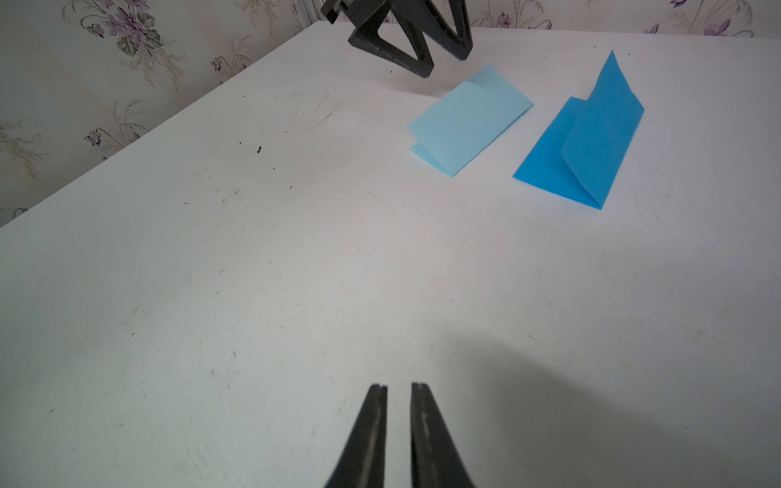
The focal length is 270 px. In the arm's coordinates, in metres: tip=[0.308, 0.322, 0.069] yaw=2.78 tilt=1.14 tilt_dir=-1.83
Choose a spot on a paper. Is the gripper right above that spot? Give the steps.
Paper: pixel (473, 114)
Spot straight below the gripper: (419, 423)
Offset right in the image ≈ 0.064 m
Offset up in the image ≈ 0.225 m
Image right, in the arm's axes = (cos(yaw), sin(yaw)) = (cos(2.78), sin(2.78)) = (-0.935, 0.354)
Image up, in the arm's axes = (-sin(yaw), cos(yaw)) = (-0.354, -0.935)
Move = offset right × image right + offset up × image up = 0.064 × (-0.935, 0.354) + 0.225 × (-0.354, -0.935) = (-0.139, -0.188) m
Target = tip + move = (0.308, 0.322) + (-0.139, -0.188) = (0.169, 0.134) m
Length of the move = √((-0.139)² + (-0.188)²) = 0.234 m
Lined up (within 0.02 m)? 0.234 ≥ 0.02, so no
